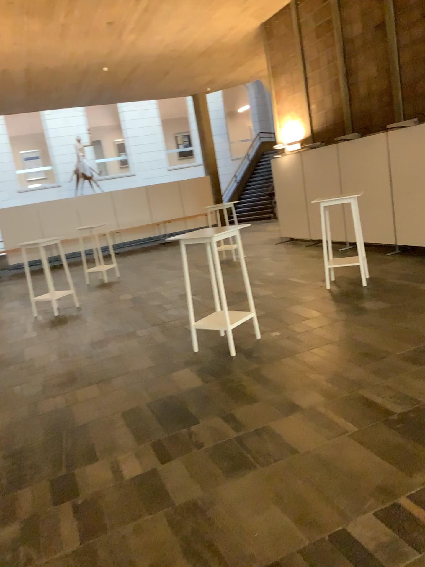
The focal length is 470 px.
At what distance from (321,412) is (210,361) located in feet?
4.78

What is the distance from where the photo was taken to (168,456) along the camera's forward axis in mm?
2924

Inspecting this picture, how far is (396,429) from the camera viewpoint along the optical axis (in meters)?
2.78

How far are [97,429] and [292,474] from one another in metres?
1.54

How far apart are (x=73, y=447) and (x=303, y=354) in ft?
6.72

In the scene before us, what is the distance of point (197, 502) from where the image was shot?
2.45m

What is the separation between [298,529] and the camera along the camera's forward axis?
215cm

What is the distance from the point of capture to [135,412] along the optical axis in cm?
360

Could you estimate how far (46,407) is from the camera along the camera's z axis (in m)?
3.95

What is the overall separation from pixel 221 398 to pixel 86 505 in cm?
130

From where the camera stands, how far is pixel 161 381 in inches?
162

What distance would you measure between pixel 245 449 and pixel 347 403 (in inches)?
32.0

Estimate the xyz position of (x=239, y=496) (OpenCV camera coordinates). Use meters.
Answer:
(0.14, 1.13, 2.44)

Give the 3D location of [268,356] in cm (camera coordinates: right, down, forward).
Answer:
(51, 71, 424)

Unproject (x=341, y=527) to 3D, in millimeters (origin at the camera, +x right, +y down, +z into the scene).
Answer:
(583, 1125, 2123)

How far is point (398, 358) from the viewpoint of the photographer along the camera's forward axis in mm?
3736

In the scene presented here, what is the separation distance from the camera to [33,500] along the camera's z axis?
2727mm
